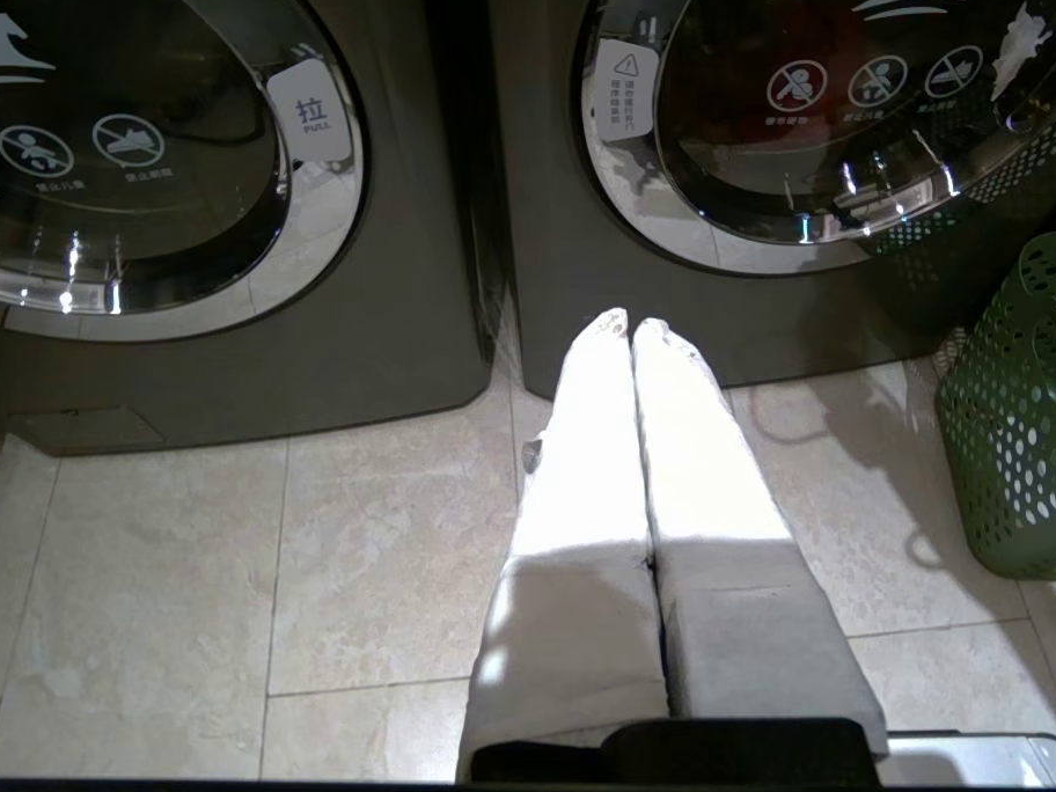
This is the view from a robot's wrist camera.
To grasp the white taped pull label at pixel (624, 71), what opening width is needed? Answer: 2.0 in
